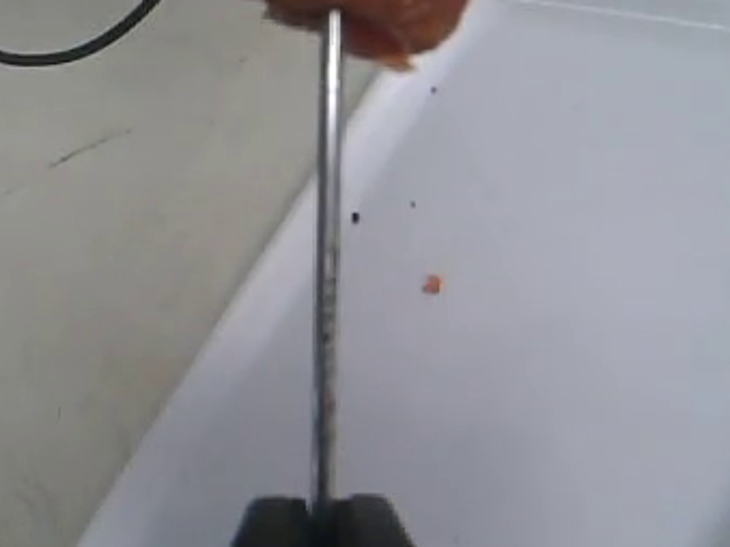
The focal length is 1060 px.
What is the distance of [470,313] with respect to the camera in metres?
0.287

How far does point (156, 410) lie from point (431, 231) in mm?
120

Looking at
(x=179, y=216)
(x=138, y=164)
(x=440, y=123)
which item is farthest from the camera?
(x=138, y=164)

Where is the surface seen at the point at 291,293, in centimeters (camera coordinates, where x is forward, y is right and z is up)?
(33.7, -2.3, -0.7)

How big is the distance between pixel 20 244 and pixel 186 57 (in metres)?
0.118

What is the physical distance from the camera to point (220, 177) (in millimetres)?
404

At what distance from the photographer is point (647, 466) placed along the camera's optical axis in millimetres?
235

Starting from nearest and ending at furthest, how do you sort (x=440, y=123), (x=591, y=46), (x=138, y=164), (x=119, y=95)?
1. (x=591, y=46)
2. (x=440, y=123)
3. (x=138, y=164)
4. (x=119, y=95)

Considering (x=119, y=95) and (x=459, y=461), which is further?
(x=119, y=95)

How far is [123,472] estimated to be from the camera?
0.341 metres

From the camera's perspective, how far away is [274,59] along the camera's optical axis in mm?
418

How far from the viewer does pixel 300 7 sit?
103 millimetres

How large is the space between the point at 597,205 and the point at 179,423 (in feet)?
0.489

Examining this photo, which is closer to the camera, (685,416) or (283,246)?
(685,416)

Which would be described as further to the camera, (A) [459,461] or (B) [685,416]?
(A) [459,461]

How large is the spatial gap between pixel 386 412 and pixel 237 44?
0.210 m

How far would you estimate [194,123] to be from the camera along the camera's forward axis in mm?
435

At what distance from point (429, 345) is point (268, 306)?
69 mm

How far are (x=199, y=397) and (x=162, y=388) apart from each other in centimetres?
3.2

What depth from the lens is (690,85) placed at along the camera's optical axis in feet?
0.902

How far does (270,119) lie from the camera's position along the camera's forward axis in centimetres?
39.9

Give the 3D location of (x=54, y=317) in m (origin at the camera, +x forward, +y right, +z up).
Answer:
(0.436, -0.129, -0.018)

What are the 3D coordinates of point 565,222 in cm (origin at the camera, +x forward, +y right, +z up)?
(28.0, 5.2, 1.3)
